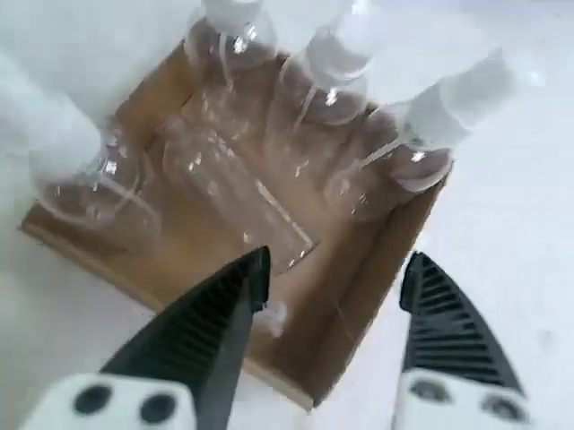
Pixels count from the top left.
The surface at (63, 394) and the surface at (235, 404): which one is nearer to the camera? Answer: the surface at (63, 394)
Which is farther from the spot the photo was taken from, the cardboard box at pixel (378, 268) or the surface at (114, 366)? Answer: the cardboard box at pixel (378, 268)
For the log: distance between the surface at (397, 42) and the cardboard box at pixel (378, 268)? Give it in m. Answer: 0.207 m
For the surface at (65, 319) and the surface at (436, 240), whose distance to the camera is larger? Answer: the surface at (436, 240)
